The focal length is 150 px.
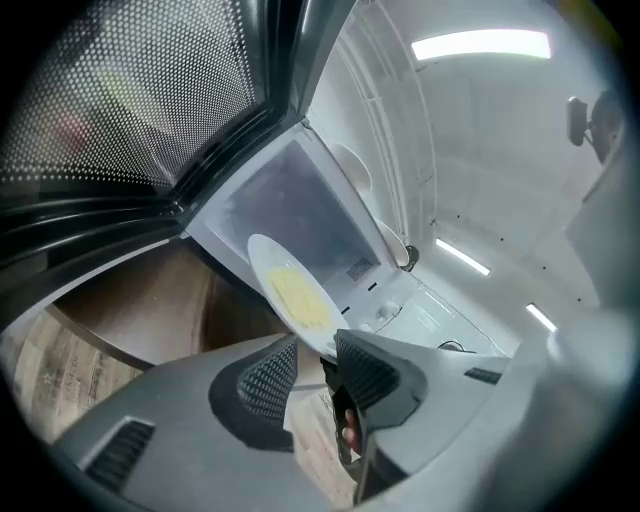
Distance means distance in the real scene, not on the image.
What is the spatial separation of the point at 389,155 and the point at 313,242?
2.432m

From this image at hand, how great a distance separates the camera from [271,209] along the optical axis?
0.438m

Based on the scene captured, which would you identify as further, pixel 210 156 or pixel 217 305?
pixel 217 305

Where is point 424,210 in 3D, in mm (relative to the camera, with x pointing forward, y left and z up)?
(2939, -2379, 1010)

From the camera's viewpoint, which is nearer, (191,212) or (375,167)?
(191,212)

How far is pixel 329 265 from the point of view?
1.369 ft

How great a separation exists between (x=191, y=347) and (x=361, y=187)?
289mm

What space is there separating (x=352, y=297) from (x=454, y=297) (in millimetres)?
4251

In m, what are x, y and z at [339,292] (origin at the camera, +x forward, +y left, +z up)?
(0.321, -0.044, -0.082)

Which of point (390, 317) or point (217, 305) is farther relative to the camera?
point (390, 317)

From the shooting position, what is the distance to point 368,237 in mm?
266

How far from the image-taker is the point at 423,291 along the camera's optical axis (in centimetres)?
329.1

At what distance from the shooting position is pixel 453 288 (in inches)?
117.51

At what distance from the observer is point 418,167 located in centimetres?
229.0

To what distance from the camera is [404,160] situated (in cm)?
222.4

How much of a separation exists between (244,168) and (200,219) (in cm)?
9.3

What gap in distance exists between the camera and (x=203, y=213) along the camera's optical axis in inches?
6.84
